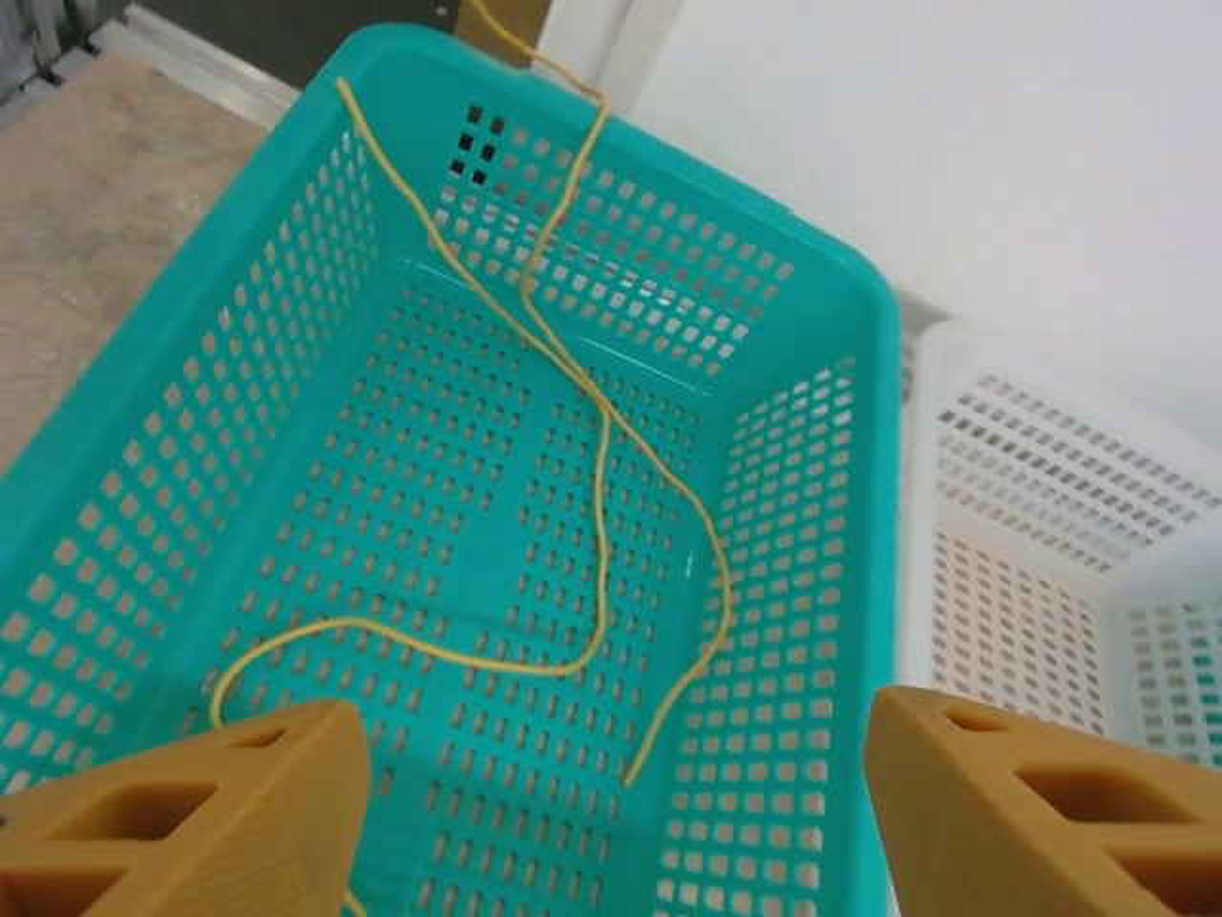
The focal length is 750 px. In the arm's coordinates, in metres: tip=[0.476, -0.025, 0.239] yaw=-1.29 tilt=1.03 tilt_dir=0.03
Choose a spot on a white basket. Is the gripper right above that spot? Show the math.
White basket: at (1062, 514)
Spot straight below the gripper: (372, 825)
Error right in the image ≈ 0.354 m
Error up in the image ≈ 0.169 m
Image right, in the arm's axes = (cos(yaw), sin(yaw)) = (cos(-1.29), sin(-1.29)) = (0.277, -0.961)
Image up, in the arm's axes = (-sin(yaw), cos(yaw)) = (0.961, 0.277)
Move = error right × image right + error up × image up = 0.354 × (0.277, -0.961) + 0.169 × (0.961, 0.277) = (0.260, -0.293) m
New position = tip + move = (0.476, -0.025) + (0.260, -0.293) = (0.736, -0.318) m
Distance to move = √(0.260² + (-0.293)²) = 0.392 m
Lined up (within 0.02 m)? 0.392 ≥ 0.02, so no
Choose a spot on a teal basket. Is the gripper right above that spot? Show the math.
Teal basket: at (312, 434)
Spot straight below the gripper: (372, 825)
Error right in the image ≈ -0.050 m
Error up in the image ≈ 0.148 m
Image right, in the arm's axes = (cos(yaw), sin(yaw)) = (cos(-1.29), sin(-1.29)) = (0.277, -0.961)
Image up, in the arm's axes = (-sin(yaw), cos(yaw)) = (0.961, 0.277)
Move = error right × image right + error up × image up = -0.050 × (0.277, -0.961) + 0.148 × (0.961, 0.277) = (0.128, 0.089) m
New position = tip + move = (0.476, -0.025) + (0.128, 0.089) = (0.604, 0.064) m
Distance to move = √(0.128² + 0.089²) = 0.156 m
Lined up (within 0.02 m)? 0.156 ≥ 0.02, so no
